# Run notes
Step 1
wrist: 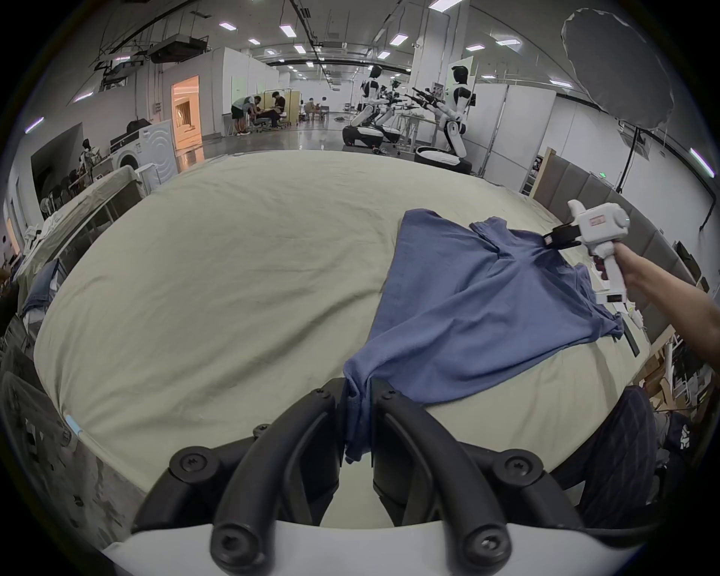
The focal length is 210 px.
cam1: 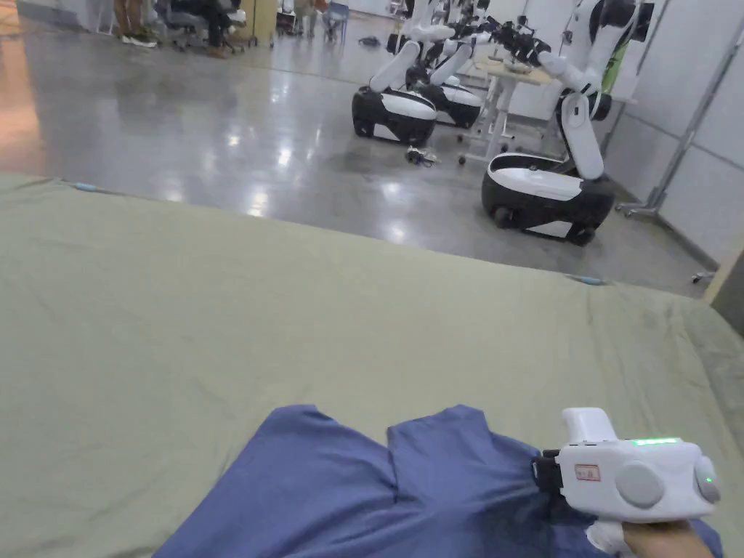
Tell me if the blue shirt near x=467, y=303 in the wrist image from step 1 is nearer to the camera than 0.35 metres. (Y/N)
Y.
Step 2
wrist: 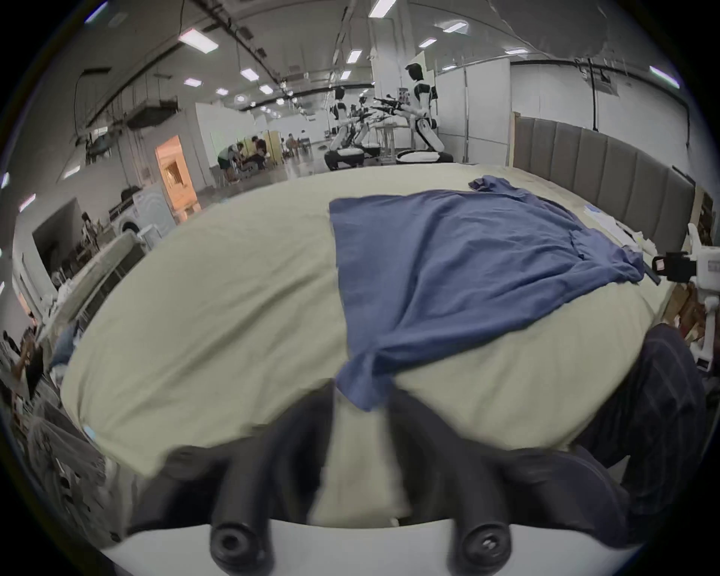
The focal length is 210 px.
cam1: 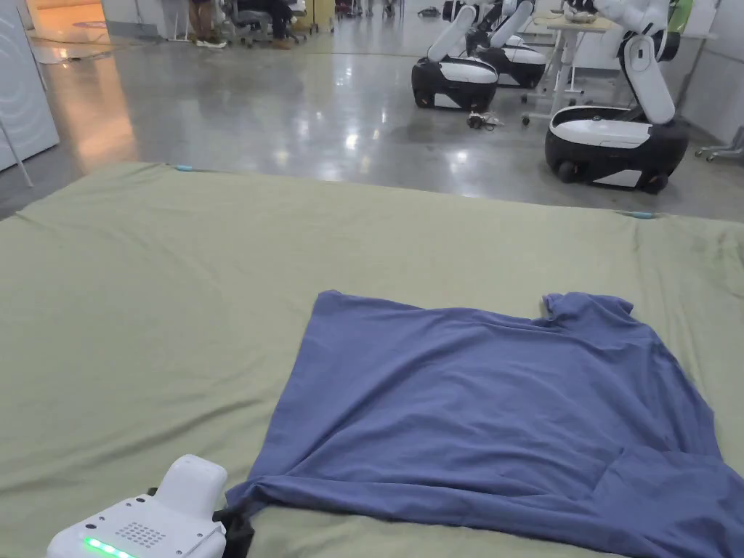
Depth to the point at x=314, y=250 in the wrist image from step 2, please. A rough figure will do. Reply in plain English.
0.35 metres.
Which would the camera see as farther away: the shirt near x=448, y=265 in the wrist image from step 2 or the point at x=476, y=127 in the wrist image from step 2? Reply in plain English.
I think the point at x=476, y=127 in the wrist image from step 2.
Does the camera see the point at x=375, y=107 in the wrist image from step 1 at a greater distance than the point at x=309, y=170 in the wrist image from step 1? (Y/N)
Y.
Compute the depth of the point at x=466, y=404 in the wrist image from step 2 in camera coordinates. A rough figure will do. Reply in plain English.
I'd say 0.15 metres.
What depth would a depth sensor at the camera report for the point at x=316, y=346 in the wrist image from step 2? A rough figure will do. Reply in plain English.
I'd estimate 0.21 metres.
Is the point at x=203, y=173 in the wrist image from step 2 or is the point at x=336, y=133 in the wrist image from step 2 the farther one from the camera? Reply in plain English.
The point at x=203, y=173 in the wrist image from step 2 is the more distant one.
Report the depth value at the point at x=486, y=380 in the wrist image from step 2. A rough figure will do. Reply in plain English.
Estimated at 0.16 metres.
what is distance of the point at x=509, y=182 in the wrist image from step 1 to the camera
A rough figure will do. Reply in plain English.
It's about 2.31 metres away.
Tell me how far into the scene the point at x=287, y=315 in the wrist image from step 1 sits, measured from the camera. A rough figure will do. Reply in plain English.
Depth: 0.24 metres.
